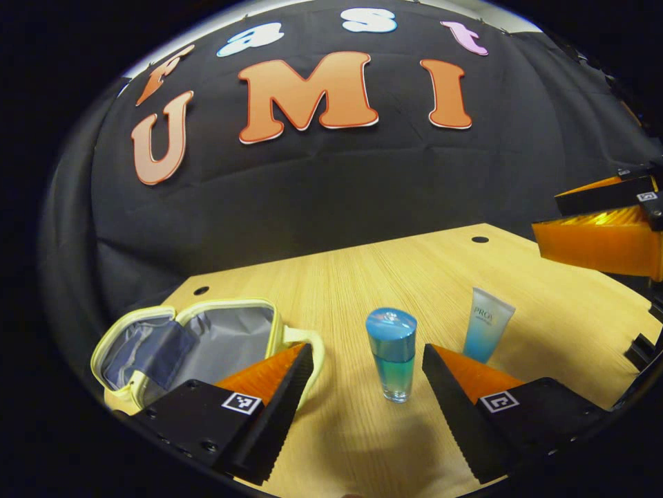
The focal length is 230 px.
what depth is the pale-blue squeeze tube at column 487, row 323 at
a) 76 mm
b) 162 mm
b
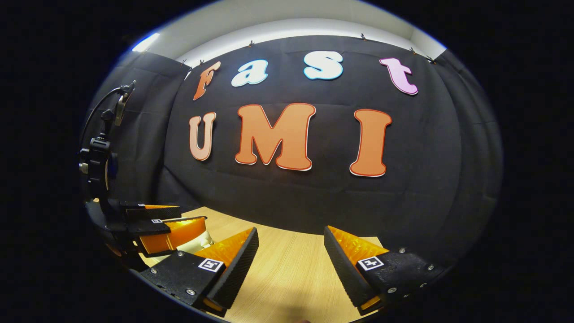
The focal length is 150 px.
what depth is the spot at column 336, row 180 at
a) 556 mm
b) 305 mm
a
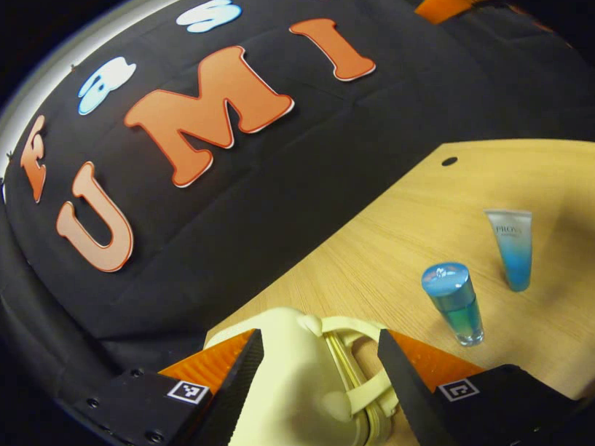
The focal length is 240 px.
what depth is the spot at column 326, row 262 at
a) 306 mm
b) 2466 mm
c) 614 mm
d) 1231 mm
c
